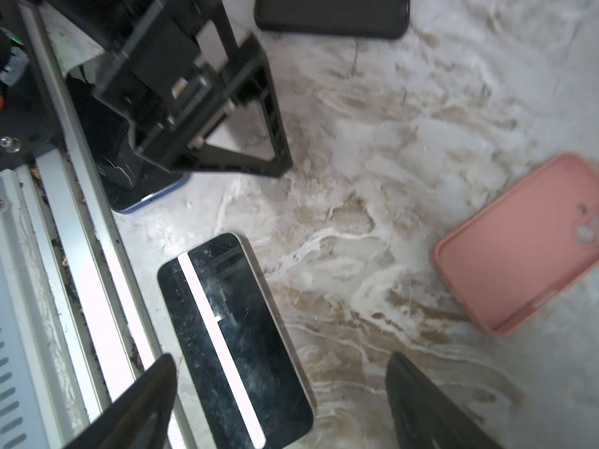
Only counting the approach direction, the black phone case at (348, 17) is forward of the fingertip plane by 239 mm.
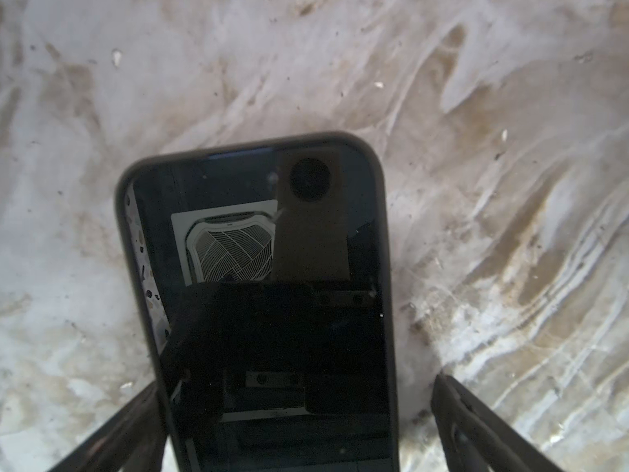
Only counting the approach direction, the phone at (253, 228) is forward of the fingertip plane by 13 mm.
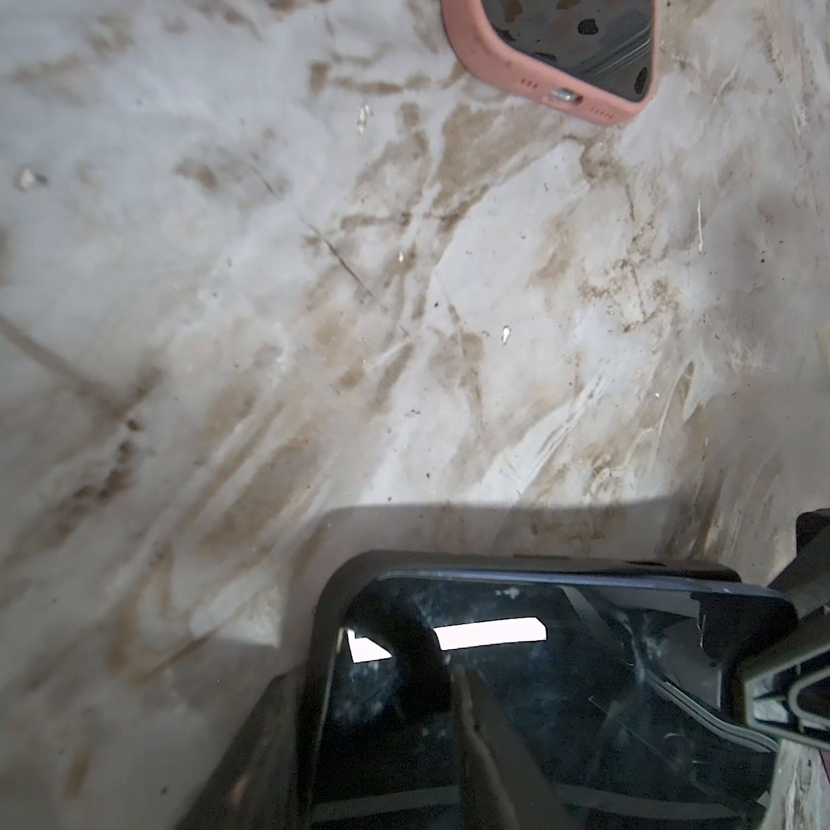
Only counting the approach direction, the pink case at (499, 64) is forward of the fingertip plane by 75 mm.
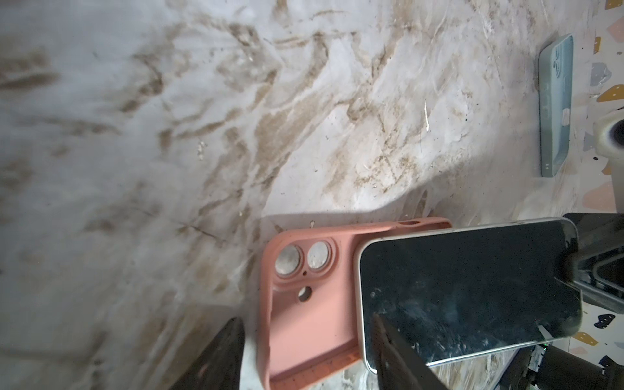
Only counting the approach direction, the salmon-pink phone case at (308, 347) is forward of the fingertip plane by 12 mm.
